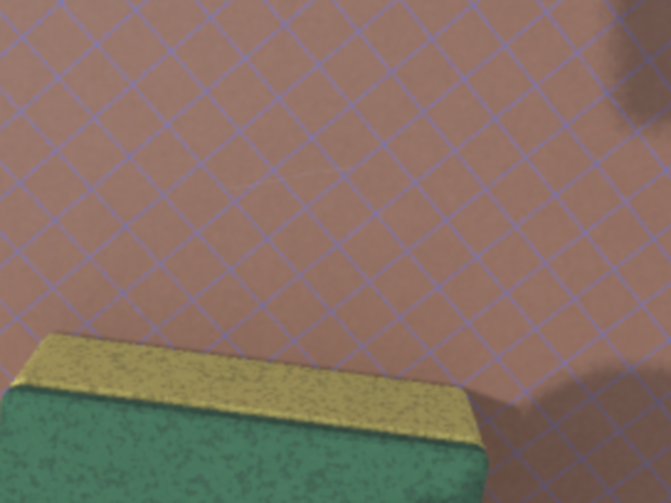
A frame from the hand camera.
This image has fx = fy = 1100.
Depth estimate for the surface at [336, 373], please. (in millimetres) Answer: approx. 279 millimetres
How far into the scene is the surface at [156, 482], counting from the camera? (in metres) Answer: approx. 0.246 metres
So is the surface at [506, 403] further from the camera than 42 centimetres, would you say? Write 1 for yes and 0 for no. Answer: 0
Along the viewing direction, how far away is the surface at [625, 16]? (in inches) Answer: approx. 10.2 inches
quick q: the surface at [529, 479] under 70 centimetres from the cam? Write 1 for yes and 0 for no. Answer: 1
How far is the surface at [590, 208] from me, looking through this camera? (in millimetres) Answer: approx. 272 millimetres
